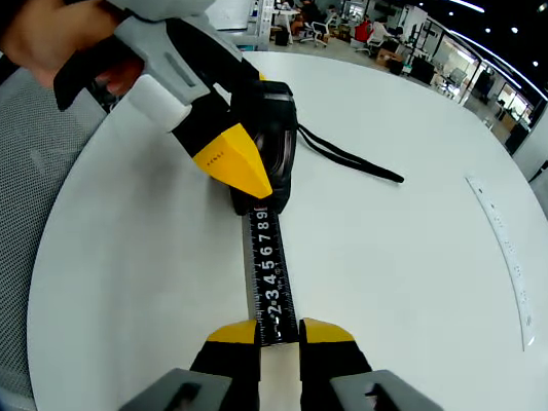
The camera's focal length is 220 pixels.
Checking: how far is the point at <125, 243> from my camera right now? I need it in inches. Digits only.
5.6
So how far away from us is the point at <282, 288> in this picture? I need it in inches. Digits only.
4.9
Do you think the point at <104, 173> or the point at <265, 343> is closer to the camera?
point at <265, 343>
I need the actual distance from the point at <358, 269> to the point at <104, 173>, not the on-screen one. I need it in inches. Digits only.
10.5
